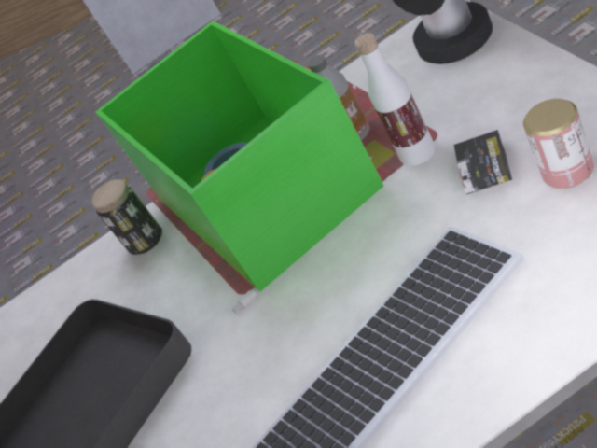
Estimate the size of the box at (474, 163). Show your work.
Actual size ≈ 7.2 cm
Edge pixels: (458, 169), (505, 154)
Size in the image = √((505 - 458)² + (169 - 154)²) = 49 px
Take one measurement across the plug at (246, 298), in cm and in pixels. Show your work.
Actual size ≈ 4.2 cm
Edge pixels: (234, 311), (254, 292)
Size in the image = √((254 - 234)² + (311 - 292)²) = 28 px
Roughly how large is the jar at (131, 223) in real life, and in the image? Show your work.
Actual size ≈ 13.8 cm
Edge pixels: (101, 185), (152, 248)
Size in the image = √((152 - 101)² + (248 - 185)²) = 81 px
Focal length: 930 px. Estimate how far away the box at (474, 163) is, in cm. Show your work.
Distance = focal length · actual size / size in the image = 930 · 7.2 / 49 = 136.7 cm
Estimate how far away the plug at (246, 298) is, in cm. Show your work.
Distance = focal length · actual size / size in the image = 930 · 4.2 / 28 = 139.5 cm
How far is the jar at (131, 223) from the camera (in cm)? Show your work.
Distance = focal length · actual size / size in the image = 930 · 13.8 / 81 = 158.4 cm
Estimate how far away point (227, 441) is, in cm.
126.1
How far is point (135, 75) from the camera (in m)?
3.554
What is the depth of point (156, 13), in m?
3.484
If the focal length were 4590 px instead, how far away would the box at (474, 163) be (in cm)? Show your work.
Distance = focal length · actual size / size in the image = 4590 · 7.2 / 49 = 674.4 cm
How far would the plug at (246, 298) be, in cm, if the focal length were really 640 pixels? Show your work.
Distance = focal length · actual size / size in the image = 640 · 4.2 / 28 = 96.0 cm
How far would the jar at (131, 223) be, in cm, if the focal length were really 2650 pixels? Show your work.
Distance = focal length · actual size / size in the image = 2650 · 13.8 / 81 = 451.5 cm
